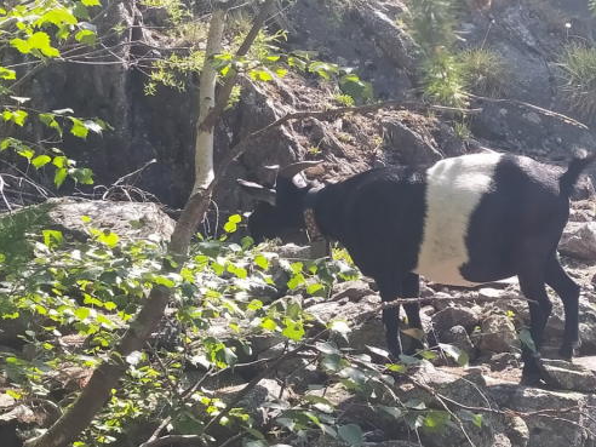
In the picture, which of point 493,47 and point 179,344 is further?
point 493,47

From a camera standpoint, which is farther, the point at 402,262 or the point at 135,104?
the point at 135,104

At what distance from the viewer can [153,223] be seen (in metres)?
6.38

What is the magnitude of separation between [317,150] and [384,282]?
11.0ft

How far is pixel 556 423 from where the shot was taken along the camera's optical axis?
16.4 feet

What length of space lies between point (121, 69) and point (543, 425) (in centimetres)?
529

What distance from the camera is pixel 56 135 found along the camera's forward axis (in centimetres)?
834

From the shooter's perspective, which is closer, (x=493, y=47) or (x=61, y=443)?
(x=61, y=443)

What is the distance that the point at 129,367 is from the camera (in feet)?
12.6

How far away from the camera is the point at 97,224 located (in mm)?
6161

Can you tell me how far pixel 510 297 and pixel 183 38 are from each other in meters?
4.64

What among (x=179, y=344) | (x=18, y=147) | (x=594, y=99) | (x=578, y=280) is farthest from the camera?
(x=594, y=99)

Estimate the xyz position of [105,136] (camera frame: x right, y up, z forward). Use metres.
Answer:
(-1.76, 0.80, 8.52)

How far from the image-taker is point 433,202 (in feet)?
19.4

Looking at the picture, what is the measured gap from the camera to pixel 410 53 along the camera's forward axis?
1080cm

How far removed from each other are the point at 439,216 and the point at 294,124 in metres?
3.64

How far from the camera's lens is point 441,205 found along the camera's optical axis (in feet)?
19.3

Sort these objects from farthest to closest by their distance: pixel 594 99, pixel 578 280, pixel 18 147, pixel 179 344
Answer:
pixel 594 99, pixel 578 280, pixel 179 344, pixel 18 147

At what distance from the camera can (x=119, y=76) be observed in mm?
8542

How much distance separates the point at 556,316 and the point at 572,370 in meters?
0.81

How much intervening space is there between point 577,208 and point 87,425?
6719 mm

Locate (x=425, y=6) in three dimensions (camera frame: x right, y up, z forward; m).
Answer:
(0.43, 0.74, 3.07)

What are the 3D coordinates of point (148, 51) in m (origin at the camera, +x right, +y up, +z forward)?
(-1.41, 1.63, 8.72)
